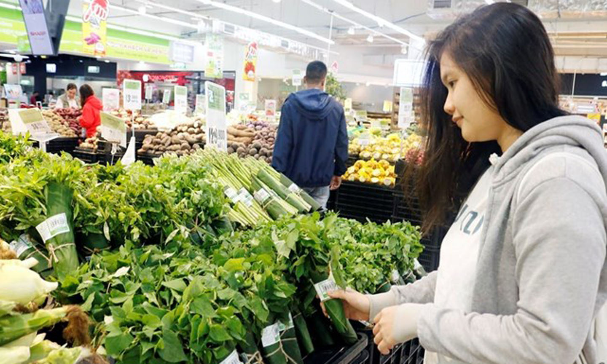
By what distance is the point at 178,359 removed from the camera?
1010 mm

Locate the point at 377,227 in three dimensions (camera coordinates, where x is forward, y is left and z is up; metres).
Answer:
(2.02, -0.30, -0.18)

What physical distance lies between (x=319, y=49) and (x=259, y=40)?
4.37m

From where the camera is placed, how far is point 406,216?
4.25 m

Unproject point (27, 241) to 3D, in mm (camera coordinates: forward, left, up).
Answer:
(1482, 807, -174)

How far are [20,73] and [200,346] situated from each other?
76.9ft

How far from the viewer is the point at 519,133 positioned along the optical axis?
3.81ft

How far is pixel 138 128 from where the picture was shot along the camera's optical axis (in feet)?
22.5

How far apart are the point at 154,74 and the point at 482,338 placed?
18735 mm

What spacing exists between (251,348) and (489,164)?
81 cm

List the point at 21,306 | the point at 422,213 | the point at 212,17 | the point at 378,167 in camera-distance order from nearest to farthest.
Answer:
the point at 21,306 < the point at 422,213 < the point at 378,167 < the point at 212,17

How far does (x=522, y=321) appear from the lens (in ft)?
3.12

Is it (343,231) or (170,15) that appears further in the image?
(170,15)

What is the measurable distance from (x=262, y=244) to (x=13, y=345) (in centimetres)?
69

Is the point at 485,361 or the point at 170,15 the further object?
the point at 170,15

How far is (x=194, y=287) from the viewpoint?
112cm

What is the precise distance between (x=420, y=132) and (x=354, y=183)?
3277 millimetres

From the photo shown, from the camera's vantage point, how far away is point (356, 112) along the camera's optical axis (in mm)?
11625

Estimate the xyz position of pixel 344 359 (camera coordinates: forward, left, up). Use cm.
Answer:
(140, -11, -49)

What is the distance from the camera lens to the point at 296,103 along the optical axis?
13.6 ft

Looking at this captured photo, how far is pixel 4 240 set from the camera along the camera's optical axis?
1.43 m

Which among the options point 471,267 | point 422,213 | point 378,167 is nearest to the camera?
point 471,267

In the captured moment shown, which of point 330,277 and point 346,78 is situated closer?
point 330,277
